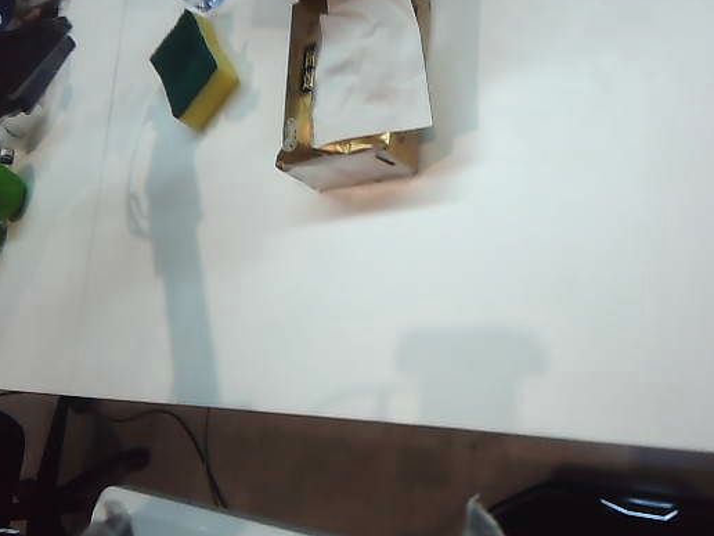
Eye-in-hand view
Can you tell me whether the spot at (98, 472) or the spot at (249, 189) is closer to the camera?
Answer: The spot at (249, 189).
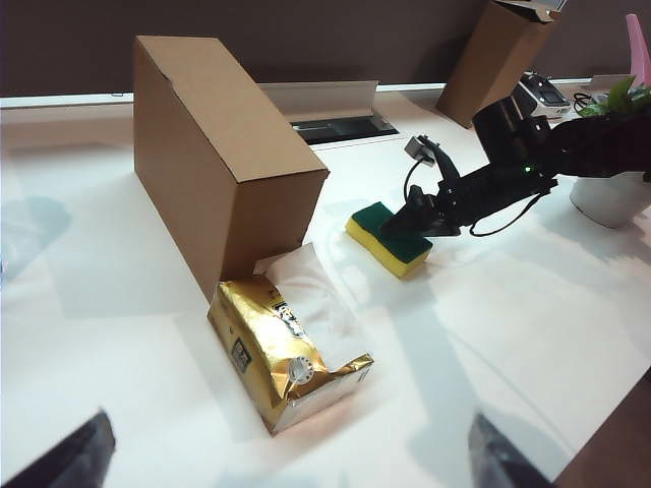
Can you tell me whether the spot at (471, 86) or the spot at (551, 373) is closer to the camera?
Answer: The spot at (551, 373).
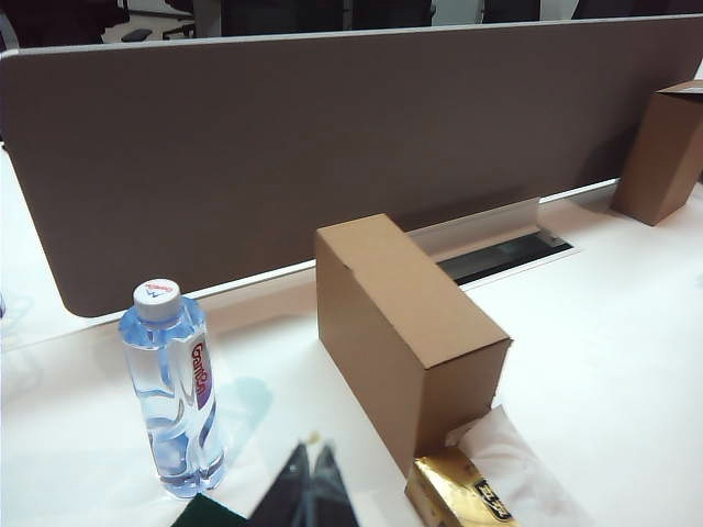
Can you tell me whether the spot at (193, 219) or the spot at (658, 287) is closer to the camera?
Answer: The spot at (193, 219).
